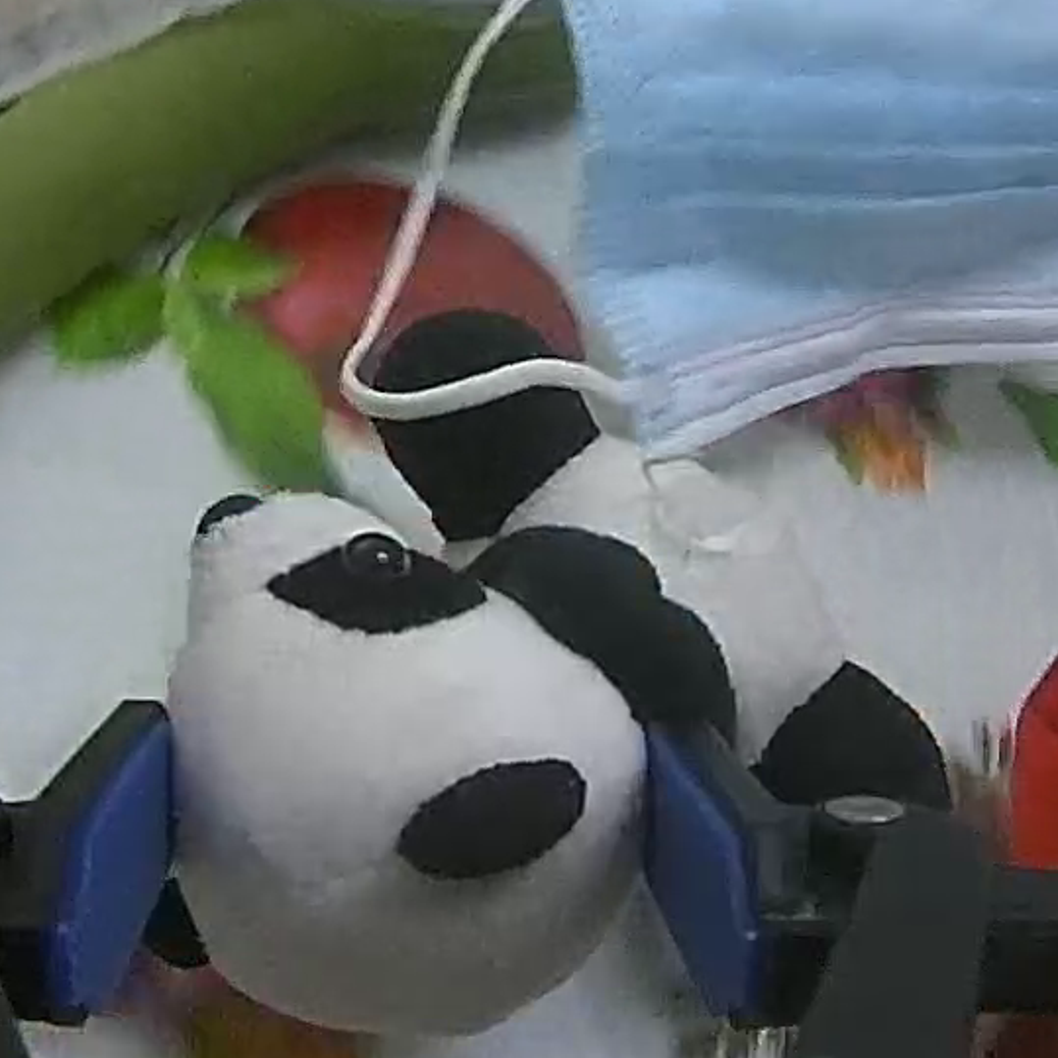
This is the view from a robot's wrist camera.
the small black-and-white plush panda seen at x=411, y=782 z-depth: 13 centimetres
the small black-and-white plush panda seen at x=411, y=782 width (real): 4 centimetres
estimated 3D distance, the small black-and-white plush panda seen at x=411, y=782 to the blue face mask seen at x=858, y=144: 16 centimetres
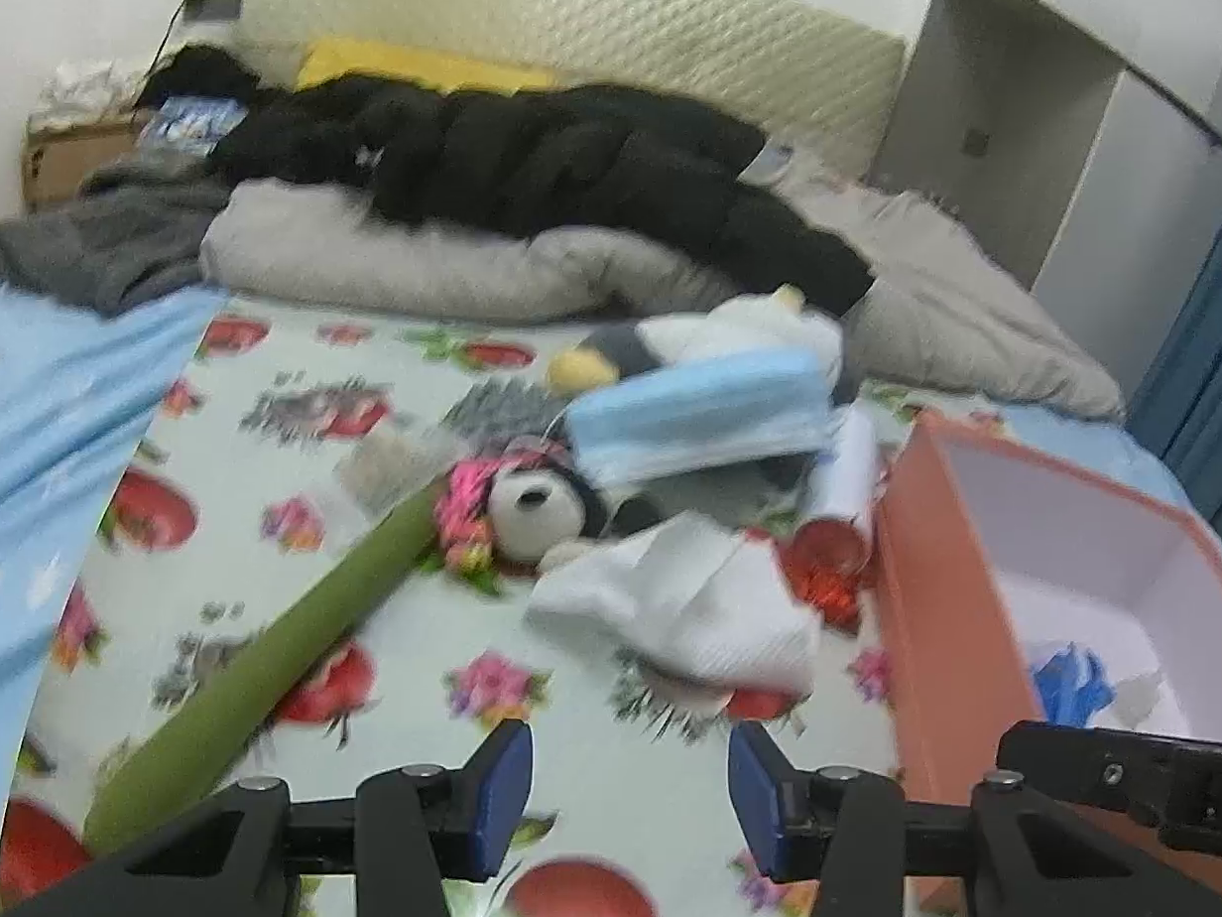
the blue face mask z-depth: 49 centimetres
the blue face mask width (real): 7 centimetres
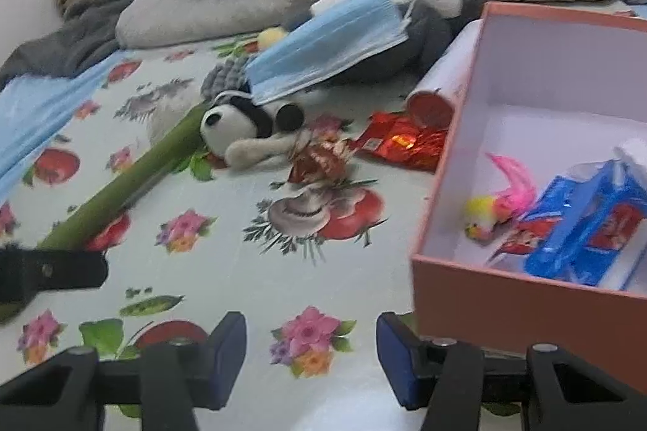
the panda z-depth: 46 centimetres
the panda width (real): 7 centimetres
